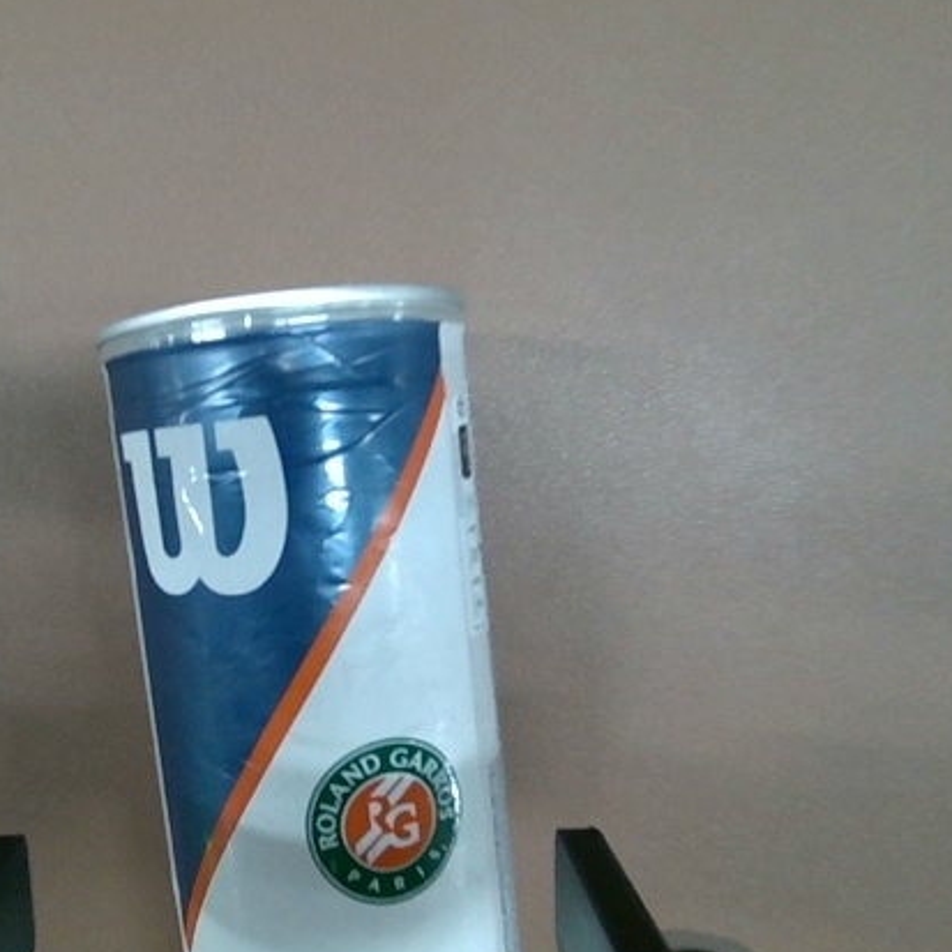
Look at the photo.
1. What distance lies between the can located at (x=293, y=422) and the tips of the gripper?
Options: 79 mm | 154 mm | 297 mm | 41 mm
79 mm
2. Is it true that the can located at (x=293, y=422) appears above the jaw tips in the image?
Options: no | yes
yes
